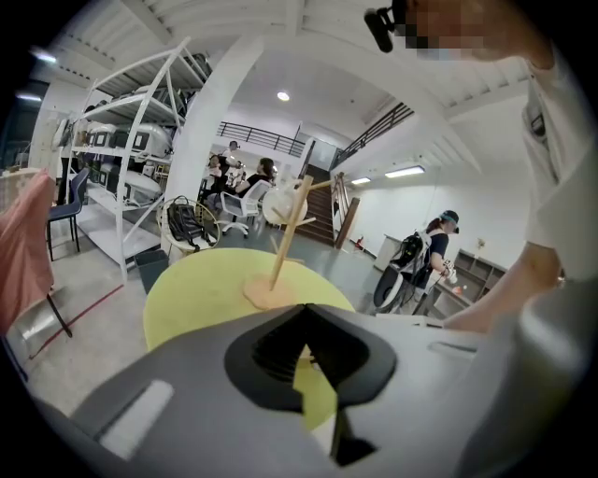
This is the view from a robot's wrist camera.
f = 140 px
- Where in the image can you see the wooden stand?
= column 279, row 251
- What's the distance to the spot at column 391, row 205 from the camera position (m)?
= 3.30
